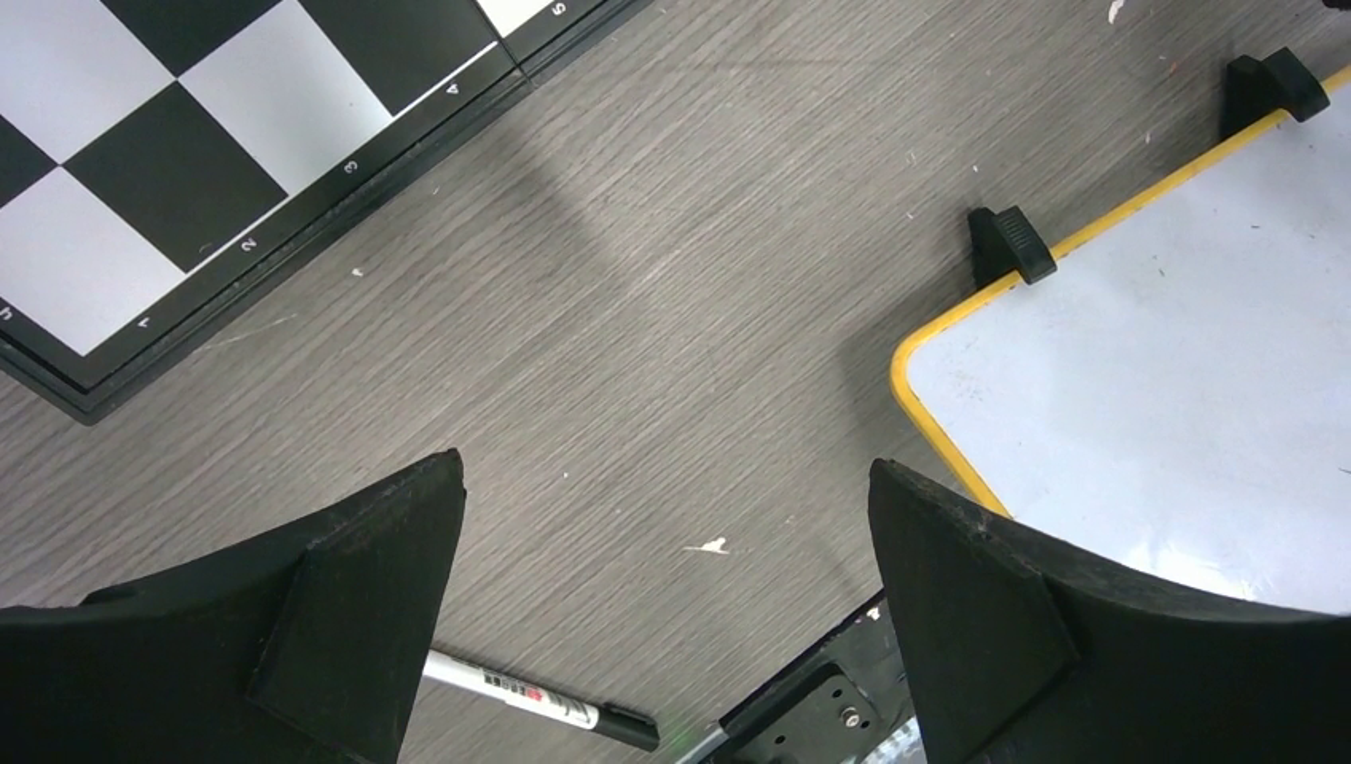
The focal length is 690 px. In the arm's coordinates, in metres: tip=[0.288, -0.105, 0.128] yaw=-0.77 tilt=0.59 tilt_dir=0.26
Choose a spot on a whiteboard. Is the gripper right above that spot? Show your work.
Whiteboard: at (1123, 390)
Spot straight below the gripper: (564, 325)
Error right in the picture: about 0.203 m
Error up in the picture: about -0.026 m
Picture right, in the arm's axes = (cos(yaw), sin(yaw)) = (cos(-0.77), sin(-0.77)) = (0.718, -0.696)
Picture up, in the arm's axes = (-sin(yaw), cos(yaw)) = (0.696, 0.718)
Move = error right * picture right + error up * picture up = 0.203 * (0.718, -0.696) + (-0.026) * (0.696, 0.718) = (0.128, -0.160) m
New position = tip + move = (0.288, -0.105) + (0.128, -0.160) = (0.416, -0.265) m
Length of the move = sqrt(0.128^2 + (-0.160)^2) = 0.205 m
Lined up (within 0.02 m)? 0.205 >= 0.02, so no
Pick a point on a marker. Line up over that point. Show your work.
Marker: at (607, 720)
Spot straight below the gripper: (564, 325)
Error right in the picture: about 0.010 m
Error up in the picture: about -0.196 m
Picture right, in the arm's axes = (cos(yaw), sin(yaw)) = (cos(-0.77), sin(-0.77)) = (0.718, -0.696)
Picture up, in the arm's axes = (-sin(yaw), cos(yaw)) = (0.696, 0.718)
Move = error right * picture right + error up * picture up = 0.010 * (0.718, -0.696) + (-0.196) * (0.696, 0.718) = (-0.129, -0.148) m
New position = tip + move = (0.288, -0.105) + (-0.129, -0.148) = (0.159, -0.253) m
Length of the move = sqrt((-0.129)^2 + (-0.148)^2) = 0.196 m
Lined up before the move (within 0.02 m)? 0.196 >= 0.02, so no
